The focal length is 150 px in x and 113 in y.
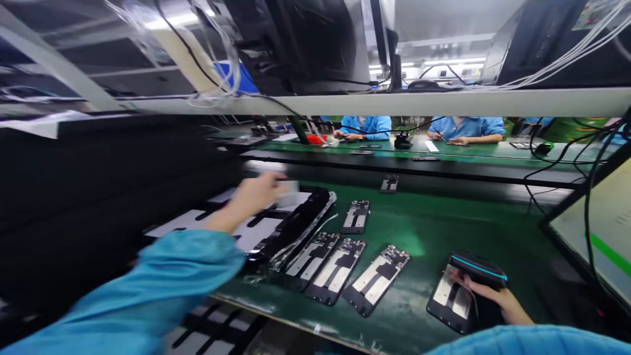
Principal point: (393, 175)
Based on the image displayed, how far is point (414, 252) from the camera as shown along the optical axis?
0.412 m

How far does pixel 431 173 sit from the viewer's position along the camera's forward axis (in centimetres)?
80.3

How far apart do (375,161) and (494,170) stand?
78.6cm

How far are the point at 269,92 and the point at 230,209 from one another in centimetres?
41.6

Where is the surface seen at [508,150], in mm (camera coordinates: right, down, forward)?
(826, -234, 1112)

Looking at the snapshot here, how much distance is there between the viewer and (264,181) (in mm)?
333

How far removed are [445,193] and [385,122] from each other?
1.041 meters

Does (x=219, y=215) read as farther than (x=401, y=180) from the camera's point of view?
No

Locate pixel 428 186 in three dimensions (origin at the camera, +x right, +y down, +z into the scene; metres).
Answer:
(0.158, 0.068, 0.692)

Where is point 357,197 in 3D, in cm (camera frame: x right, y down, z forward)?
(-14.7, 12.0, 62.7)

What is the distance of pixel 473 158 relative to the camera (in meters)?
1.060

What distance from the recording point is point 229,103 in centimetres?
38.8

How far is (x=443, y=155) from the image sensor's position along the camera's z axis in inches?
41.07

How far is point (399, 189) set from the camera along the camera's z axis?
67.2 centimetres

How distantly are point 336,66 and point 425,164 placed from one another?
28.12 inches

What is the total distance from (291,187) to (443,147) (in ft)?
3.465

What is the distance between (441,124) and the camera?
4.524ft

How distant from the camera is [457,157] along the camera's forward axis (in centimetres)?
103.6

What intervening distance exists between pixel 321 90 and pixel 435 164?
2.442 feet
